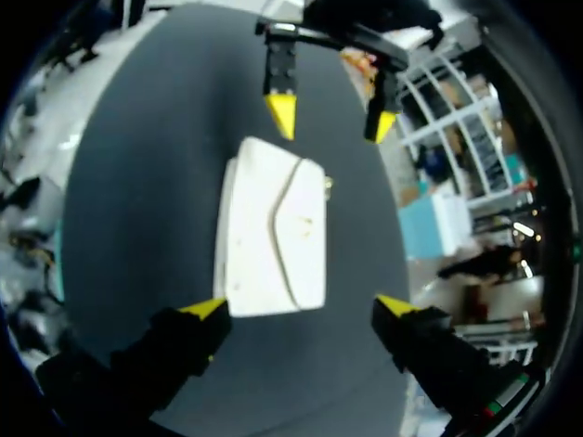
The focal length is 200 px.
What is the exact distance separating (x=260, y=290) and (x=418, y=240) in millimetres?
1870

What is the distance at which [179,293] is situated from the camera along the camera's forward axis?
0.640 ft

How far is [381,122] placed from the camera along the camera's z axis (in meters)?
0.16

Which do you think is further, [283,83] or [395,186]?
[395,186]

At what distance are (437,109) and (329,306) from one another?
150.47 inches

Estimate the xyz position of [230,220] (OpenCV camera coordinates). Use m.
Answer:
(-0.062, 0.002, 0.195)

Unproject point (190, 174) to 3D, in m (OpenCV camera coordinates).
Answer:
(-0.134, -0.059, 0.236)

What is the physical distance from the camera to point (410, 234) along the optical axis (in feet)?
5.51

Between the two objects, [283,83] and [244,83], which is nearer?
[283,83]

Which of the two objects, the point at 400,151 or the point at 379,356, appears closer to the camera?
the point at 379,356

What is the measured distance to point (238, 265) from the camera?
0.616 feet

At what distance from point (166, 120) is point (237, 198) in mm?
184

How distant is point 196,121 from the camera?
254 millimetres

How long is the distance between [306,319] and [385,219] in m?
0.31

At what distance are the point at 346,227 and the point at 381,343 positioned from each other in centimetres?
27.7

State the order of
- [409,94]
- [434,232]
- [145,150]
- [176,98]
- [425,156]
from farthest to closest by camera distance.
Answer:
[409,94]
[425,156]
[434,232]
[176,98]
[145,150]

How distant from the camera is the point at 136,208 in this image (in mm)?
188

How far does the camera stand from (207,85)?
27.5cm

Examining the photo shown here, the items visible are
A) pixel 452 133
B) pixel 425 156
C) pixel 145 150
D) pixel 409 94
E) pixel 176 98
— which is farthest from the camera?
pixel 409 94

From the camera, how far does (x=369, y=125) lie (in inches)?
7.03

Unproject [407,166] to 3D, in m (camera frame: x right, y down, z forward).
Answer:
(1.607, -0.748, 2.374)

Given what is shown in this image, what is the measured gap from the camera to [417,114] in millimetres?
2685

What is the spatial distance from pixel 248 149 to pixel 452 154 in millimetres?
2801
